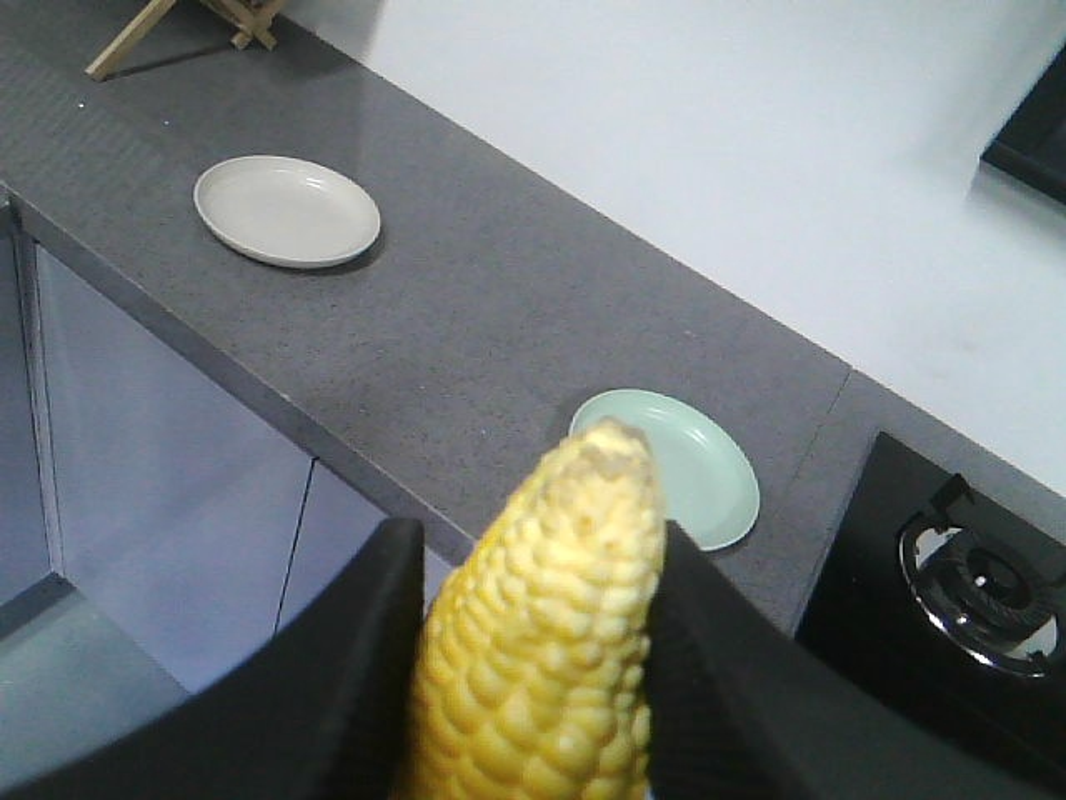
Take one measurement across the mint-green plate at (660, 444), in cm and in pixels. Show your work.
Actual span: about 19.8 cm
Edges: (603, 393), (754, 527)
Apparent span = sqrt((754 - 603)^2 + (527 - 393)^2) = 202 px
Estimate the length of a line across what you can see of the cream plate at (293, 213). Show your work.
Actual span: about 19.7 cm
Edges: (194, 199), (380, 226)
Apparent span = sqrt((380 - 194)^2 + (226 - 199)^2) = 188 px
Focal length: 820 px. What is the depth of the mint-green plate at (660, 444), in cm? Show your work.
Depth = focal length * actual span / apparent span = 820 * 19.8 / 202 = 80.4 cm
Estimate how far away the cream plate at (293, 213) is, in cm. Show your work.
Depth = focal length * actual span / apparent span = 820 * 19.7 / 188 = 85.9 cm
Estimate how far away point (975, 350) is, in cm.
101.1
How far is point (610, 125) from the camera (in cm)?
112.1
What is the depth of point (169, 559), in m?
1.065
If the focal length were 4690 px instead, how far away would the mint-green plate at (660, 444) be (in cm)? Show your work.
Depth = focal length * actual span / apparent span = 4690 * 19.8 / 202 = 459.7 cm
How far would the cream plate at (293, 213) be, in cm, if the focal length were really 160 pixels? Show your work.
Depth = focal length * actual span / apparent span = 160 * 19.7 / 188 = 16.8 cm
